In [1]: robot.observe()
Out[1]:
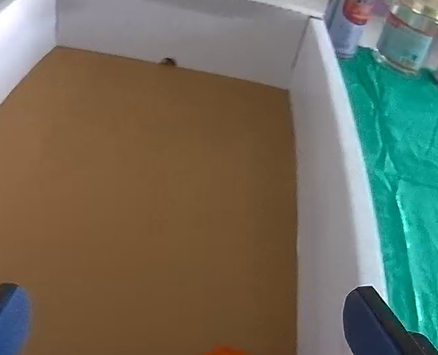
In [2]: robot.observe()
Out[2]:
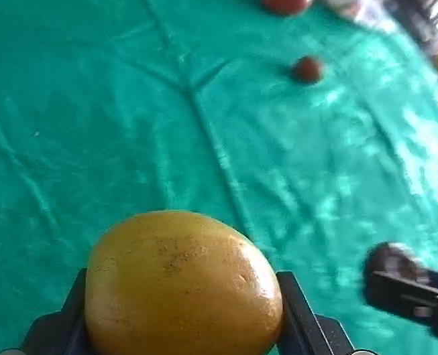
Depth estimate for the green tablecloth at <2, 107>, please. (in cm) It's about 24.4 cm away.
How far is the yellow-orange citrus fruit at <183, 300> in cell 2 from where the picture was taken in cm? Depth: 8.8 cm.
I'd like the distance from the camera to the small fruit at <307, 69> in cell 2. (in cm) That's 42.8 cm.
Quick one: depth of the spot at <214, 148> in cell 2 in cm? It's roughly 31.4 cm from the lens.
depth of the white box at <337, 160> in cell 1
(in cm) Depth: 25.6 cm.
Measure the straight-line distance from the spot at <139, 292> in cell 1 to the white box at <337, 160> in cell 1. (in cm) It's about 15.3 cm.
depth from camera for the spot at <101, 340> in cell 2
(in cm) Looks like 8.7 cm.
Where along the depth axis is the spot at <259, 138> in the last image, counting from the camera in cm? The camera is 34.9 cm from the spot at <259, 138> in the last image.
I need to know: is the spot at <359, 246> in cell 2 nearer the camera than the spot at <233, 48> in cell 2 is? yep
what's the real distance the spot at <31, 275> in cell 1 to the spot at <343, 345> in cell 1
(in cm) About 19.6 cm, straight-line.
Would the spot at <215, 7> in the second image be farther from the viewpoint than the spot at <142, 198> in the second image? yep
